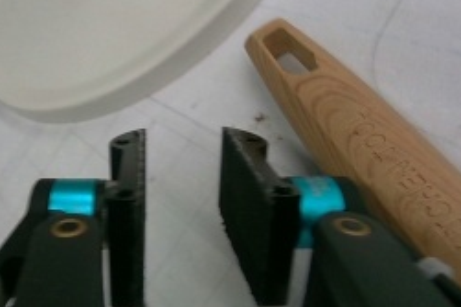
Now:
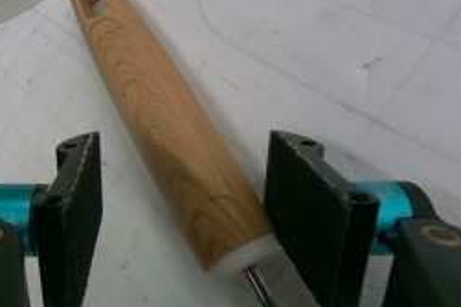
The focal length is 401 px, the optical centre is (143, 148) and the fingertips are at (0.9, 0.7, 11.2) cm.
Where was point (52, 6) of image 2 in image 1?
[175, 95]
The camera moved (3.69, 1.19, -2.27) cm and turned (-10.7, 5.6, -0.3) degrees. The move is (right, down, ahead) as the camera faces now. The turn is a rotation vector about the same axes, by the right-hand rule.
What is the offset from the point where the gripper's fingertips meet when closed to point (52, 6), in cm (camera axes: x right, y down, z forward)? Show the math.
In image 1: (175, 95)
Lens distortion: small
Without the rotation = (175, 95) rotated by (10.7, -5.6, 0.3) degrees = (137, 16)
Shift in x = 137 − 52 = 85 px
Pixels from centre = 137 − 143 = -6 px
Depth = (focal length × move right − pixels from centre × move ahead) / shift = (401 × 3.69 − (-6) × (-2.27)) / 85 = (1479.69 − 13.62) / 85 = 1466.07 / 85 = 17.2 cm
Right of the camera = (x − centre x) × depth / focal length = (52 − 143) × 17.2 / 401 = -3.9 cm
Down from the camera = (y − centre y) × depth / focal length = (6 − 148) × 17.2 / 401 = -6.1 cm
From the fingertips = (right, down, depth) − fingertips = (-3.9, -6.1, 17.2) − (0.9, 0.7, 11.2) = (-4.8, -6.8, 6.0) cm
Between the fingers? no
